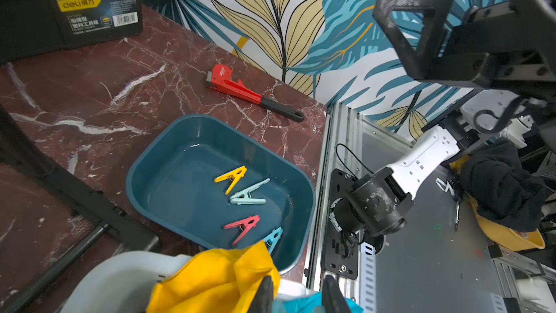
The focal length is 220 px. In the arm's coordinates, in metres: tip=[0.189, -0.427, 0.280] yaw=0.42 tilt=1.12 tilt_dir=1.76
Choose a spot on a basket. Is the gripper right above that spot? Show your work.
Basket: pixel (110, 295)
Where the gripper would land: (227, 302)
Offset right in the picture: about -0.098 m
Offset up in the picture: about 0.004 m
Picture right, in the arm's axes = (cos(yaw), sin(yaw)) = (cos(0.42), sin(0.42)) = (0.913, 0.408)
Picture up, in the arm's axes = (-sin(yaw), cos(yaw)) = (-0.408, 0.913)
Move = offset right * picture right + offset up * picture up = -0.098 * (0.913, 0.408) + 0.004 * (-0.408, 0.913) = (-0.091, -0.036) m
New position = tip + move = (0.189, -0.427) + (-0.091, -0.036) = (0.098, -0.463) m
Distance to move = sqrt((-0.091)^2 + (-0.036)^2) = 0.098 m
Lined up (within 0.02 m)? 0.098 >= 0.02, so no
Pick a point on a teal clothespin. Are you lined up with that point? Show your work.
Teal clothespin: pixel (241, 198)
Where the gripper would land: (227, 302)
Offset right in the picture: about 0.020 m
Offset up in the picture: about 0.145 m
Picture right, in the arm's axes = (cos(yaw), sin(yaw)) = (cos(0.42), sin(0.42)) = (0.913, 0.408)
Picture up, in the arm's axes = (-sin(yaw), cos(yaw)) = (-0.408, 0.913)
Move = offset right * picture right + offset up * picture up = 0.020 * (0.913, 0.408) + 0.145 * (-0.408, 0.913) = (-0.041, 0.141) m
New position = tip + move = (0.189, -0.427) + (-0.041, 0.141) = (0.148, -0.286) m
Distance to move = sqrt((-0.041)^2 + 0.141^2) = 0.147 m
Lined up (within 0.02 m)? 0.147 >= 0.02, so no
